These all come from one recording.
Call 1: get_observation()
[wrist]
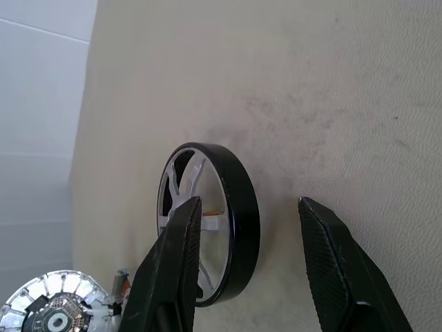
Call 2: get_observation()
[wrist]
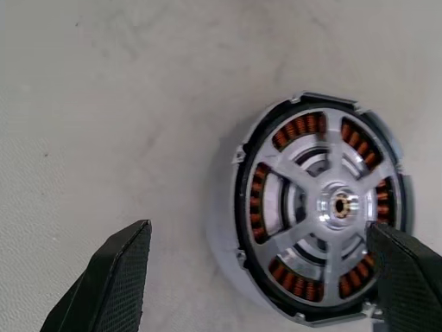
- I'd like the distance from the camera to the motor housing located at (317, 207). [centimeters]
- Roughly 13.2 centimetres
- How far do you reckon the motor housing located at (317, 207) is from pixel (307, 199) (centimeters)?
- Roughly 0.5 centimetres
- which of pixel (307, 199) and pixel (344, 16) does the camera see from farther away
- Pixel (344, 16)
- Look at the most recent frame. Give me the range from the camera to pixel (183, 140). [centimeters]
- Roughly 13.9 centimetres
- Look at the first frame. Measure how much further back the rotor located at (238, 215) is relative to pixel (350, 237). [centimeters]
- Roughly 3.3 centimetres
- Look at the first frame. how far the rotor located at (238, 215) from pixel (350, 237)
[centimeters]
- Roughly 4.3 centimetres
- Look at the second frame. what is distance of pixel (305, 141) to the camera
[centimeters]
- Roughly 13.7 centimetres
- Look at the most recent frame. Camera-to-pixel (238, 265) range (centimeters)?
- Roughly 12.1 centimetres
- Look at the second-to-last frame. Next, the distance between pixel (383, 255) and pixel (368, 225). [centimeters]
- Roughly 1.0 centimetres
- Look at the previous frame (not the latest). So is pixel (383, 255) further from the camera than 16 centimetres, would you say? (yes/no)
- No
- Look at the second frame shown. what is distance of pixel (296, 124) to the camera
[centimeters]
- Roughly 13.7 centimetres
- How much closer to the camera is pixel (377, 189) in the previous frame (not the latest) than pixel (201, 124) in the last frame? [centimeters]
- 5.5 centimetres
